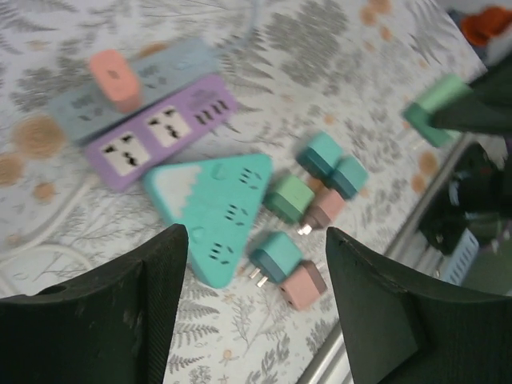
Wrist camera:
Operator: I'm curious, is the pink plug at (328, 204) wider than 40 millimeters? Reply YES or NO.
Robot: NO
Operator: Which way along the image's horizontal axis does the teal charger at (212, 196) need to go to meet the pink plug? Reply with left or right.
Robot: right
